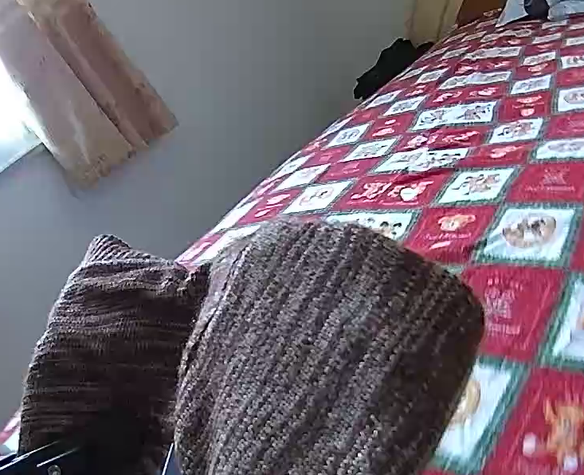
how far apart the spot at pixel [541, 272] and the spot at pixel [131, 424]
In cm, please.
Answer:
Approximately 33.5 cm.
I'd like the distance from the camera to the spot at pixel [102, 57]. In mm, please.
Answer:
Approximately 1360 mm.
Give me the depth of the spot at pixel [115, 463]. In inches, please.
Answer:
Approximately 5.0 in.
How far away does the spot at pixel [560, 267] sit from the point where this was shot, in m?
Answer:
Approximately 0.350 m.
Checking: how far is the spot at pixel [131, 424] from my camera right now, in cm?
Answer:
Approximately 13.1 cm.
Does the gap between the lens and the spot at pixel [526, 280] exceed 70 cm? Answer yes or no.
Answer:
No.
